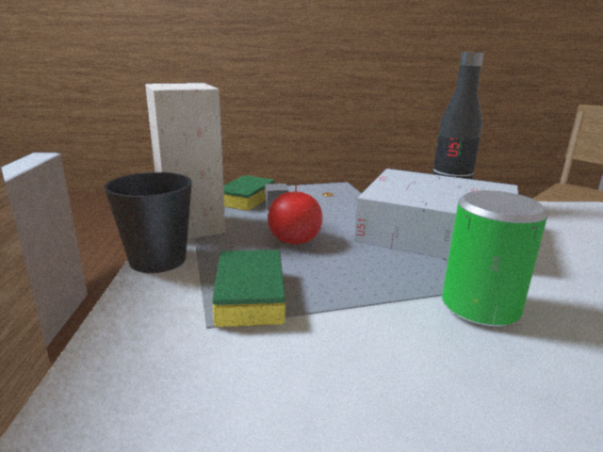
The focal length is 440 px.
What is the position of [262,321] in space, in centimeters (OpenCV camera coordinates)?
(-3.5, 8.6, 39.2)

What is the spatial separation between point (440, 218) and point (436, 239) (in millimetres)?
27

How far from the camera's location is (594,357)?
0.369m

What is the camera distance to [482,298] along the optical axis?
1.277ft

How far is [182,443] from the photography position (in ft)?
0.922

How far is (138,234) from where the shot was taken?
1.497 ft

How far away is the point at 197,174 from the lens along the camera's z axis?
537mm

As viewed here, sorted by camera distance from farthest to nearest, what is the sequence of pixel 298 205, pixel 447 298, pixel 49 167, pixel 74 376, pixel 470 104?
pixel 49 167
pixel 470 104
pixel 298 205
pixel 447 298
pixel 74 376

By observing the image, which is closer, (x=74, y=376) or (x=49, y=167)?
(x=74, y=376)

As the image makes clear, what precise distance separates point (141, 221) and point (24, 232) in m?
1.324

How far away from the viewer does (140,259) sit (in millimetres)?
474

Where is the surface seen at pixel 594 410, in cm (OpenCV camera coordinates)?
(21.1, 13.2, 31.5)

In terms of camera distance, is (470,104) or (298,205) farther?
(470,104)

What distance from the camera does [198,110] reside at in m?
0.510

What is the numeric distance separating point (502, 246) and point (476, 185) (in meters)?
0.260

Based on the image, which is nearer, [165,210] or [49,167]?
[165,210]

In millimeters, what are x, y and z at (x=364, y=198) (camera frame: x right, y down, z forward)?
(77, -34, 543)

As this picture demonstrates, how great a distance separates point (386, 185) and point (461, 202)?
0.208 m

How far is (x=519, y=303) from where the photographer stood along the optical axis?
0.393 metres

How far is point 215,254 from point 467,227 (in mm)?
288

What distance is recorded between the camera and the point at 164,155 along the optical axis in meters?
0.512

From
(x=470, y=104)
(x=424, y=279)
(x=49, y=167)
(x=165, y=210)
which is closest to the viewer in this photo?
(x=165, y=210)
